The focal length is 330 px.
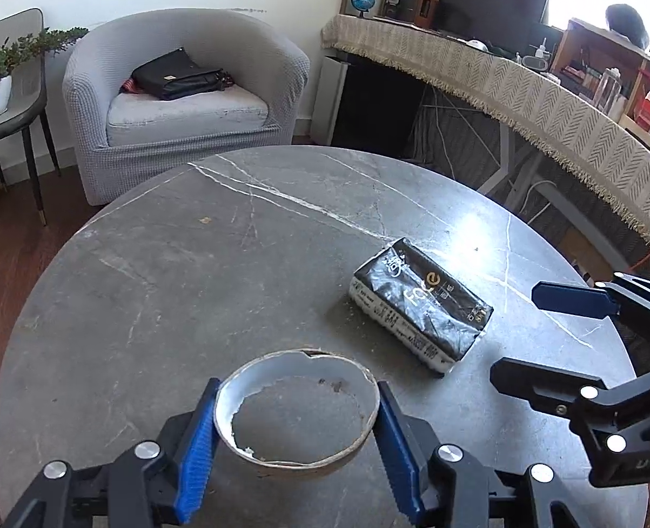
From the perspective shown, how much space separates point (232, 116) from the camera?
870mm

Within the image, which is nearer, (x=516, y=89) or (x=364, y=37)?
(x=516, y=89)

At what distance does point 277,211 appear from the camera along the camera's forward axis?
0.238m

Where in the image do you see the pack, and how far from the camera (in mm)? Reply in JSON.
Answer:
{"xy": [424, 305], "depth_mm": 171}

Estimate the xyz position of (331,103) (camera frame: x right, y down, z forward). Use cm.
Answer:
(4.1, -73.4, 139.2)

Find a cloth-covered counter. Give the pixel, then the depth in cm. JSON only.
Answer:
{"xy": [543, 102], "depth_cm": 63.5}

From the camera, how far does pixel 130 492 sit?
0.152 ft

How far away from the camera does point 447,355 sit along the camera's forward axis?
15.1cm

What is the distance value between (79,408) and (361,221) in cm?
21.9

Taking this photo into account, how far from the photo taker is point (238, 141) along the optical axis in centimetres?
93.1

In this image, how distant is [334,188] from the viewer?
10.97 inches

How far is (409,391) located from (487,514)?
109mm

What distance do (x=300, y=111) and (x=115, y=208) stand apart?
1.543m

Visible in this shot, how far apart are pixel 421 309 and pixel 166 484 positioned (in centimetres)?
14.3

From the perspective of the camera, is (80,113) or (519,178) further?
(519,178)

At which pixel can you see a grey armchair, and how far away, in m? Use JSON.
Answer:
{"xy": [187, 97], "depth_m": 0.889}

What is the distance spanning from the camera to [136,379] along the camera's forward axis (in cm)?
12.6

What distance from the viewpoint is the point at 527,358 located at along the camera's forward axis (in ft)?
0.610

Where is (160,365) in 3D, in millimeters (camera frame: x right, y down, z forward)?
(-76, 45, 134)

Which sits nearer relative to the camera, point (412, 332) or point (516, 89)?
point (412, 332)

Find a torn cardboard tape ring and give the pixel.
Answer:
(284, 372)
